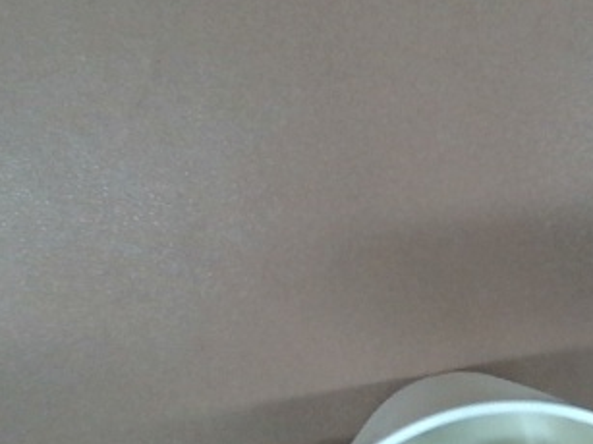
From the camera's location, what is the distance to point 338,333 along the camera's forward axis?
0.638ft

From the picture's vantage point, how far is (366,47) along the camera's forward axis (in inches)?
7.70

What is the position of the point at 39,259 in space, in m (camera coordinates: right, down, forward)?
(-0.066, 0.010, 0.203)

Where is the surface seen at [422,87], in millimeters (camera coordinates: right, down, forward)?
(33, -35, 194)

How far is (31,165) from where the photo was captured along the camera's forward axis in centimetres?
20.4

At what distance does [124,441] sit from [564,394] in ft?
0.38

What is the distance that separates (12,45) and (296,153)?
7.8cm

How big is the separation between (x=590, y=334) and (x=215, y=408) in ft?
0.33

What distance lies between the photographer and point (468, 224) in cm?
19.2

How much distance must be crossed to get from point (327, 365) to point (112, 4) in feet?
0.35

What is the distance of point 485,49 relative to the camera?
0.19 meters

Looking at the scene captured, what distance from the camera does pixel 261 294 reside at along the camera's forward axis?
19.7cm

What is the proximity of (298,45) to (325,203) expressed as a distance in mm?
41

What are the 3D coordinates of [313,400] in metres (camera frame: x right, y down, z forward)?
(0.005, 0.047, 0.195)

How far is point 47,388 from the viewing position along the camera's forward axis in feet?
0.66

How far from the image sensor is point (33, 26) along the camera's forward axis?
20.5 centimetres

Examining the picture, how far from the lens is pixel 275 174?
7.76 inches

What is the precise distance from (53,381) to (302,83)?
0.10 m
